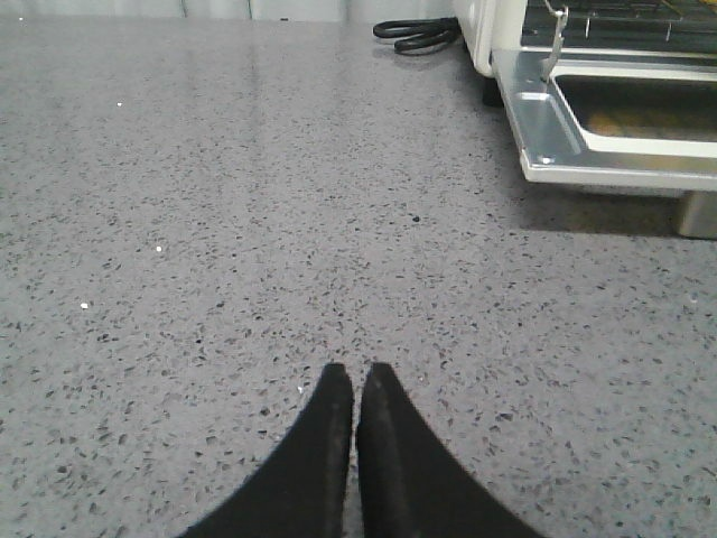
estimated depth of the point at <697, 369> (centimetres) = 19
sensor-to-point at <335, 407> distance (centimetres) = 9
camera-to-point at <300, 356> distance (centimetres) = 19
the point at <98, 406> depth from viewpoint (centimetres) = 17
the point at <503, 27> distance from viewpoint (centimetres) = 35
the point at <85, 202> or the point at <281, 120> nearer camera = point at <85, 202>
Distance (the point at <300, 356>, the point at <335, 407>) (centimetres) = 10
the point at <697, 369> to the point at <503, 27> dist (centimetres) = 24
